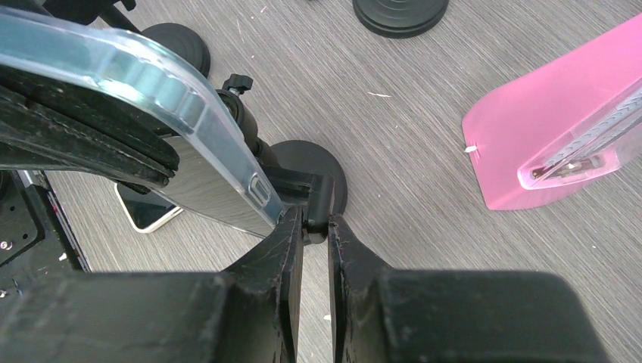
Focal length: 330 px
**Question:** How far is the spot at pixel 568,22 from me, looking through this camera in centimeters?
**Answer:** 36.0

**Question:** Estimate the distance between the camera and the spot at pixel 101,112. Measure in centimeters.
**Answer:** 8.9

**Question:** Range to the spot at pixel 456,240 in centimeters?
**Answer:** 32.3

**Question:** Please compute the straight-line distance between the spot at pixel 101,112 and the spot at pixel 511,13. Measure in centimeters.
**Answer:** 43.0

